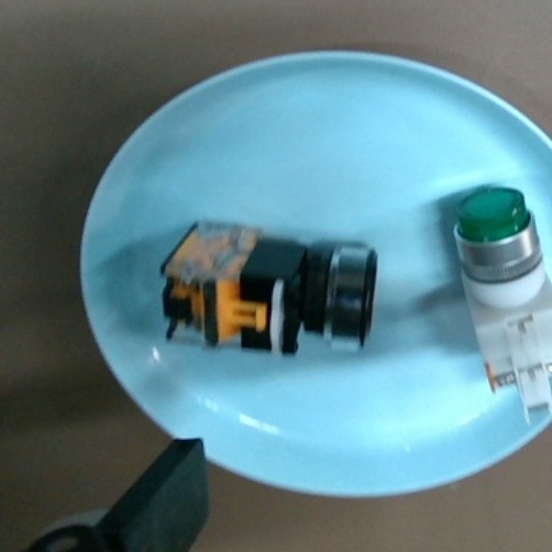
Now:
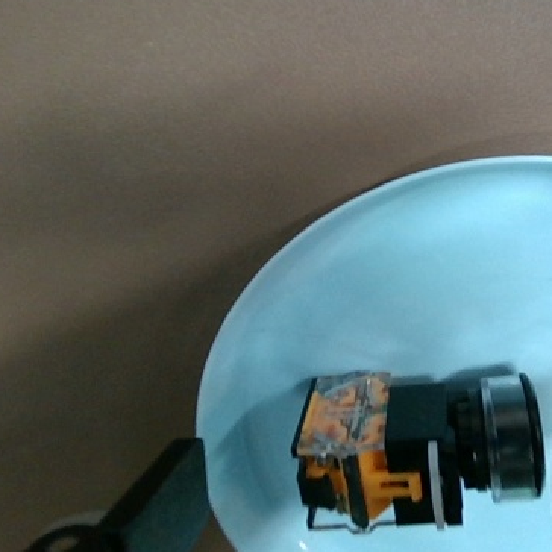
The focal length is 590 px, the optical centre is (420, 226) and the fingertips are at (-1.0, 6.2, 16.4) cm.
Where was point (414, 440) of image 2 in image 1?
[266, 278]
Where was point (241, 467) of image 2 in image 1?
[119, 288]
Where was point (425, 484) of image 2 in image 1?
[268, 315]
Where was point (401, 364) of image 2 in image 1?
[272, 224]
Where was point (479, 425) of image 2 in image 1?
[324, 281]
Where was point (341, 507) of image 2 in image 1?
[198, 325]
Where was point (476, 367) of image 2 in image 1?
[336, 238]
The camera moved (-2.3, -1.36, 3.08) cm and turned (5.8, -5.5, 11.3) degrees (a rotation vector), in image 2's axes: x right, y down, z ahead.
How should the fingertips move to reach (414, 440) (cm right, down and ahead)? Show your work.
Same point in image 1: (266, 278)
Lens distortion: small
Without the rotation = (266, 278) rotated by (-5.8, 5.5, -11.3) degrees = (342, 361)
Shift in y = 361 - 440 = -79 px
Pixels from centre = 361 - 226 = 135 px
Depth = (focal length × move down - pixels from centre × move ahead) / shift = (590 × (-1.36) - 135 × 3.08) / (-79) = (-802.4 - 415.8) / (-79) = -1218.2 / (-79) = 15.4 cm
Right of the camera = (x - centre x) × depth / focal length = (414 - 420) × 15.4 / 590 = -0.2 cm
Down from the camera = (y - centre y) × depth / focal length = (440 - 226) × 15.4 / 590 = 5.6 cm
Offset = (right, down, depth) - fingertips = (-0.2, 5.6, 15.4) - (-1.0, 6.2, 16.4) = (0.8, -0.6, -1.0) cm
If I closed now, would that point be between the fingertips? yes
